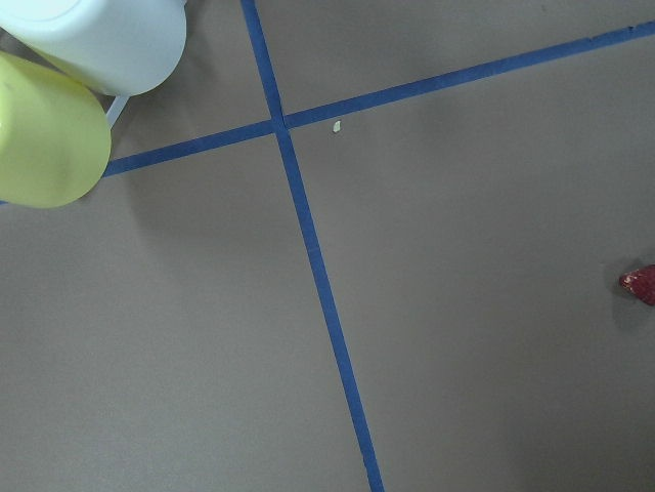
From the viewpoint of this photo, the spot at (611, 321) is 354 mm away.
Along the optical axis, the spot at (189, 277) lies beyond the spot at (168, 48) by 95 mm.
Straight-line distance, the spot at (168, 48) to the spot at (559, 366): 336 mm.
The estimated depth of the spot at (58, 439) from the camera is 343 mm.
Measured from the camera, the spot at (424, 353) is 350 mm away.
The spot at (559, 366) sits 355 mm from the camera.
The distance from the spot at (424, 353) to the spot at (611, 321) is 143 mm.
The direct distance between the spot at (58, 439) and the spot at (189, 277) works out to 152 mm.
